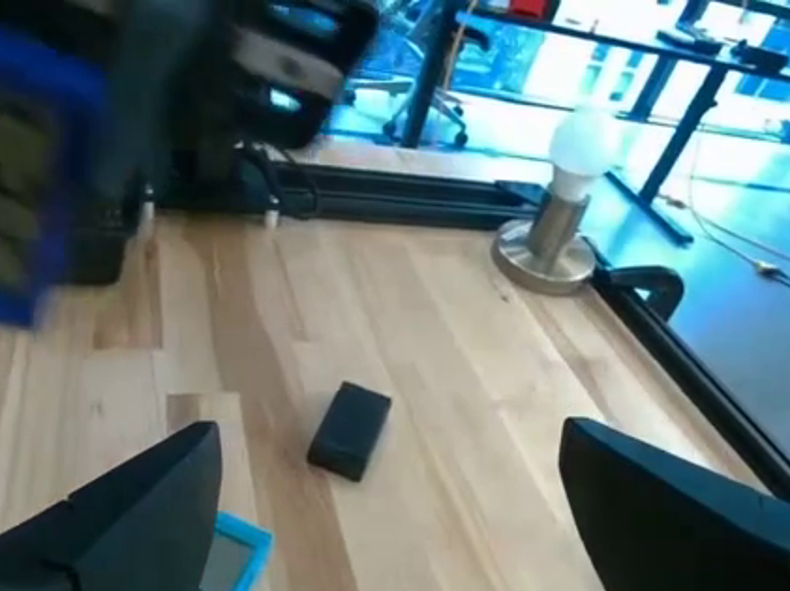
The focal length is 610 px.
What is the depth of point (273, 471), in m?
0.35
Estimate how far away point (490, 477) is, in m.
0.38
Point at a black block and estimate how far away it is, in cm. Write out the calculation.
Pixel: (353, 424)
Edge pixels: (323, 419), (375, 441)
Size in pixels = sqrt((375 - 323)**2 + (441 - 419)**2) = 56 px
Actual size ~ 3.4 cm
Distance = focal length * actual size / size in pixels = 610 * 3.4 / 56 = 37.0 cm
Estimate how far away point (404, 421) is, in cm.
40.3
